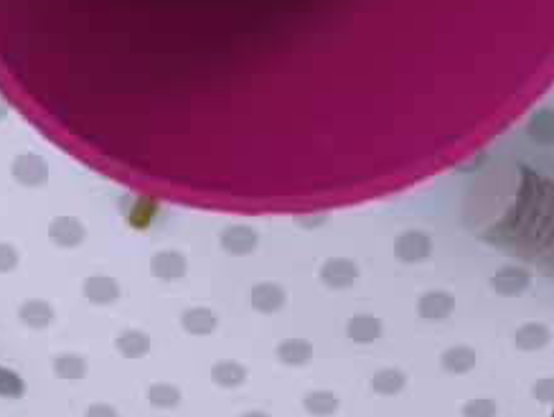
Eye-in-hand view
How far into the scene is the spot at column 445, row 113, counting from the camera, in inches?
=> 5 in
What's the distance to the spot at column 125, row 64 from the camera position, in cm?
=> 15 cm
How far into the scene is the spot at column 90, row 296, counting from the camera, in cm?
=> 26 cm
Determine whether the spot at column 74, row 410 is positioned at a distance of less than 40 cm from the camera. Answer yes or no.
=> yes
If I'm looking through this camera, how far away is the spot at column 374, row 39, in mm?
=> 158 mm
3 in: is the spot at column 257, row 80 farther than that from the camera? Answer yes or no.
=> yes
